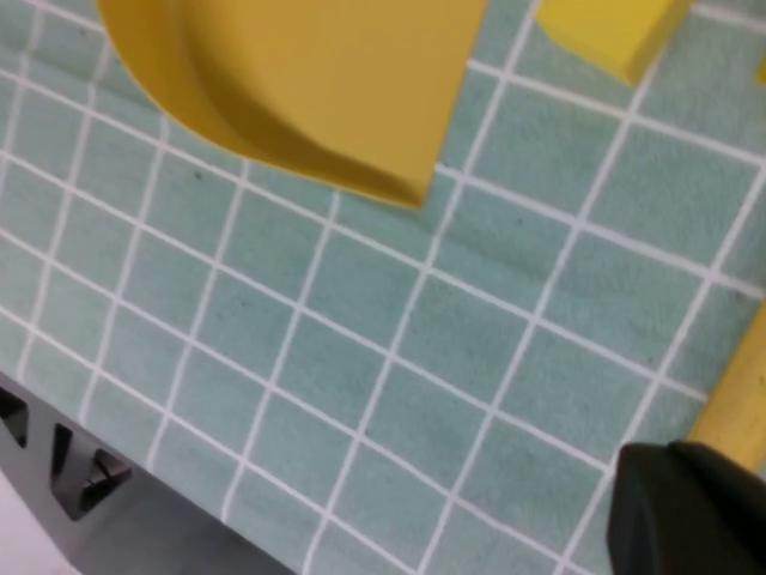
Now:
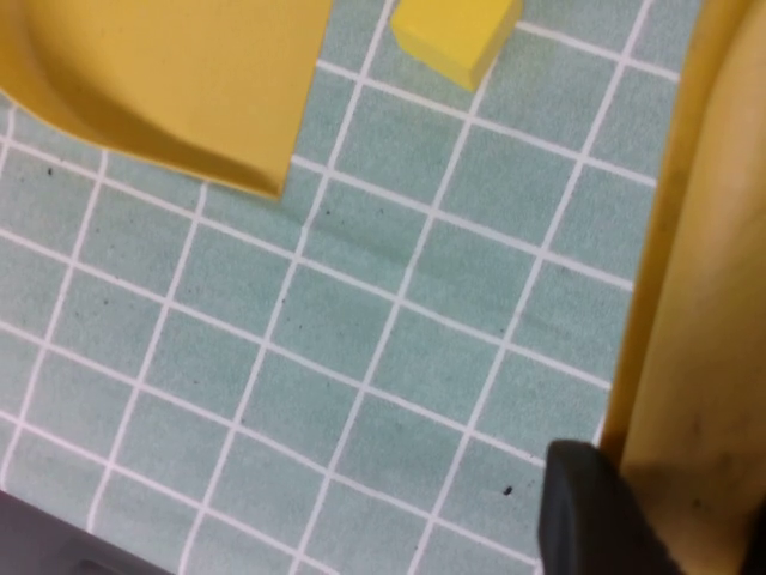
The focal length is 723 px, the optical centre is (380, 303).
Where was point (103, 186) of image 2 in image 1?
[245, 190]
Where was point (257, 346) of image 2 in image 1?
[383, 358]
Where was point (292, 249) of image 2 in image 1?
[422, 259]
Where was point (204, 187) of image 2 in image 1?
[337, 193]
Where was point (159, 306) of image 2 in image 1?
[291, 310]
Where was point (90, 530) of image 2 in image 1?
[224, 520]
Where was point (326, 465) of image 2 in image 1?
[449, 488]
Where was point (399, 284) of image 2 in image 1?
[536, 302]
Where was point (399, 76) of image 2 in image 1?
[547, 70]
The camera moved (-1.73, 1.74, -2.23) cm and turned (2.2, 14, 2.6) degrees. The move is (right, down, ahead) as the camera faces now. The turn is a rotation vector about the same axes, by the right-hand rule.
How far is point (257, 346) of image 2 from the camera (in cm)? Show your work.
Same point in image 1: (383, 358)
Lens distortion: small
Without the rotation = (383, 358) rotated by (-2.2, -14, -2.6) degrees = (206, 392)
Parallax in x = 206 - 257 = -51 px
Pixels from centre = 206 - 380 = -174 px
Depth = (focal length × move right - pixels from centre × move ahead) / parallax = (723 × (-1.73) - (-174) × (-2.23)) / (-51) = (-1250.79 - 388.02) / (-51) = -1638.81 / (-51) = 32.1 cm
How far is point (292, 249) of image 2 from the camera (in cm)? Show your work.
Same point in image 1: (422, 259)
Lens distortion: small
Without the rotation = (422, 259) rotated by (-2.2, -14, -2.6) degrees = (242, 289)
Parallax in x = 242 - 292 = -50 px
Pixels from centre = 242 - 380 = -138 px
Depth = (focal length × move right - pixels from centre × move ahead) / parallax = (723 × (-1.73) - (-138) × (-2.23)) / (-50) = (-1250.79 - 307.74) / (-50) = -1558.53 / (-50) = 31.2 cm
